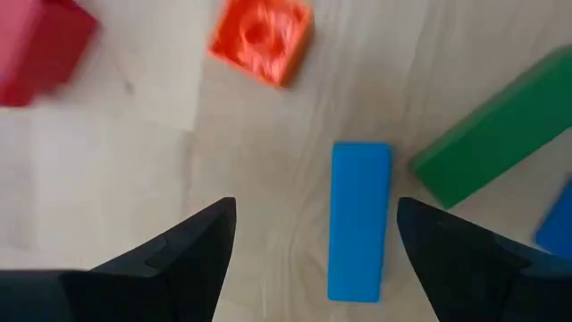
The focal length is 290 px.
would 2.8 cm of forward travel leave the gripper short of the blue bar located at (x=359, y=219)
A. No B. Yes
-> A
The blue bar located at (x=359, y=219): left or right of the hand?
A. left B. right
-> B
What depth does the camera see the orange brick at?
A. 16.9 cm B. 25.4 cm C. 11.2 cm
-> C
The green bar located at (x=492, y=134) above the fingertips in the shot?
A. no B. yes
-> B
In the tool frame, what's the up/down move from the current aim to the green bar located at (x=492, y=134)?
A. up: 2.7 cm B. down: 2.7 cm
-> A
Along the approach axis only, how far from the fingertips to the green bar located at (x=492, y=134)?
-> 1.6 cm
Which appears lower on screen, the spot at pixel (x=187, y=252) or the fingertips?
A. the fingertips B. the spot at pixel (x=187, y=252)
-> B
